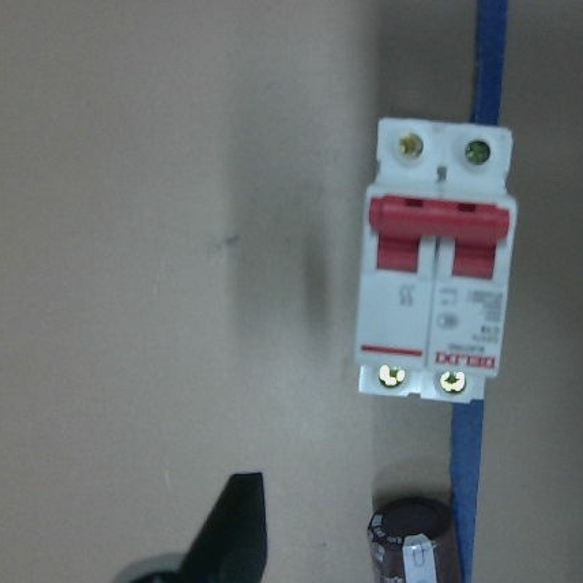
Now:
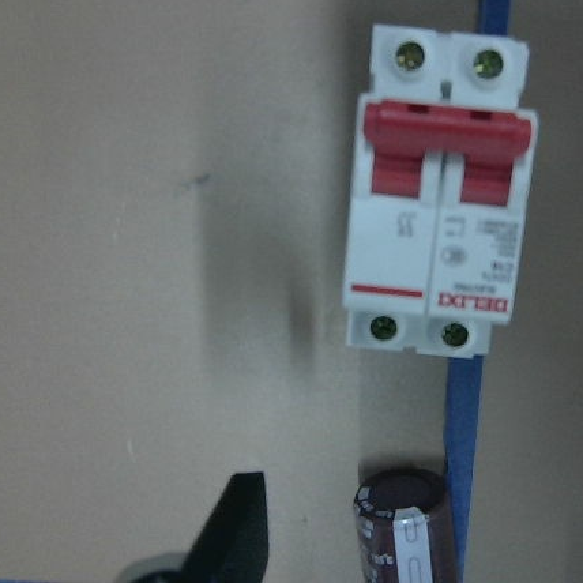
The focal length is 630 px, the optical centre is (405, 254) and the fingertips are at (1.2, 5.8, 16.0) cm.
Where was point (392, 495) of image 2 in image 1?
[402, 522]
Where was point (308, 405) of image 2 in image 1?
[326, 440]
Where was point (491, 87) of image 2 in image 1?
[480, 171]
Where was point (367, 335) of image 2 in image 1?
[376, 384]
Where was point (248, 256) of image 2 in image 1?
[273, 307]
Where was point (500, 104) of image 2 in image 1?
[488, 186]
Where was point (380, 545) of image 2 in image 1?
[391, 569]
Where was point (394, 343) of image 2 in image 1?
[400, 391]
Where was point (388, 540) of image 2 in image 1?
[398, 564]
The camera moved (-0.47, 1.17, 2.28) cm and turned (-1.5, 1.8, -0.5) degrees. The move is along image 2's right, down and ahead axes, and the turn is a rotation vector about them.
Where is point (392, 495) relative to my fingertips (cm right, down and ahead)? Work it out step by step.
In image 1: (402, 522)
Lens distortion: small, but there's too little parallax to triangulate reliably
Estimated depth ≈ 19.6 cm
Right of the camera = (x - centre x) * depth / focal length = (392 - 405) * 19.6 / 630 = -0.4 cm
Down from the camera = (y - centre y) * depth / focal length = (495 - 254) * 19.6 / 630 = 7.5 cm
From the fingertips = (right, down, depth) - fingertips = (-0.4, 7.5, 19.6) - (1.2, 5.8, 16.0) = (-1.6, 1.7, 3.6) cm
Between the fingers? no
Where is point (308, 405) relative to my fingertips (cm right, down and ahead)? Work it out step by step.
In image 1: (326, 440)
Lens distortion: small
With the camera's turn undone = (326, 440) rotated by (1.5, -1.8, 0.5) degrees = (305, 422)
Shift in y = 422 - 405 = 17 px
Pixels from centre = 422 - 254 = 168 px
Depth = (focal length * move down - pixels from centre * move ahead) / shift = (630 * 1.17 - 168 * 2.28) / 17 = (737.1 - 383.04) / 17 = 354.06 / 17 = 20.8 cm
Right of the camera = (x - centre x) * depth / focal length = (308 - 405) * 20.8 / 630 = -3.2 cm
Down from the camera = (y - centre y) * depth / focal length = (405 - 254) * 20.8 / 630 = 5.0 cm
From the fingertips = (right, down, depth) - fingertips = (-3.2, 5.0, 20.8) - (1.2, 5.8, 16.0) = (-4.4, -0.8, 4.8) cm
Between the fingers? no
